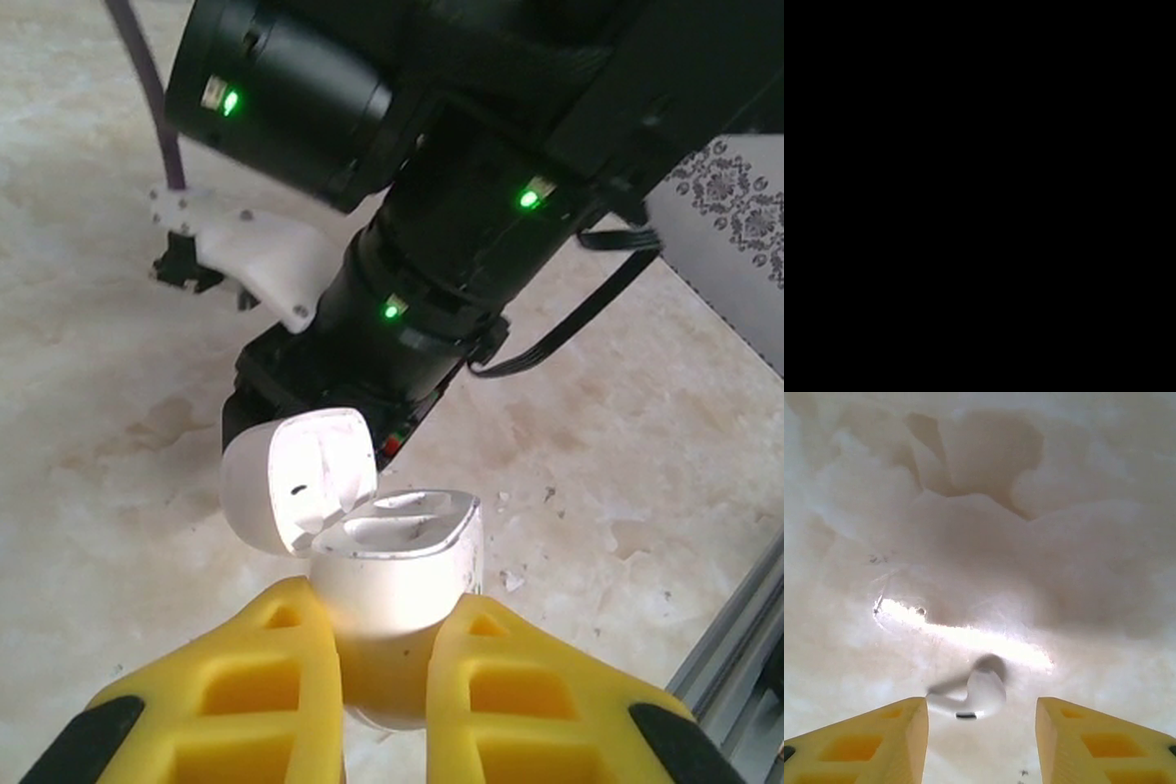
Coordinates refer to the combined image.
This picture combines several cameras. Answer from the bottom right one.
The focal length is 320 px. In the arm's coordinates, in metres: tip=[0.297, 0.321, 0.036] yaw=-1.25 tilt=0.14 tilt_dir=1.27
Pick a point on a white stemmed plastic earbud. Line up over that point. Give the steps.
White stemmed plastic earbud: pixel (982, 690)
Where the gripper would land: (990, 658)
Error right in the picture ≈ -0.003 m
Error up in the picture ≈ -0.011 m
Picture right, in the arm's axes = (cos(yaw), sin(yaw)) = (cos(-1.25), sin(-1.25)) = (0.315, -0.949)
Picture up, in the arm's axes = (-sin(yaw), cos(yaw)) = (0.949, 0.315)
Move = error right × picture right + error up × picture up = -0.003 × (0.315, -0.949) + (-0.011) × (0.949, 0.315) = (-0.011, -0.001) m
New position = tip + move = (0.297, 0.321) + (-0.011, -0.001) = (0.286, 0.320) m
Length of the move = √((-0.011)² + (-0.001)²) = 0.011 m
Lined up before the move (within 0.02 m)? 0.011 < 0.02, so yes
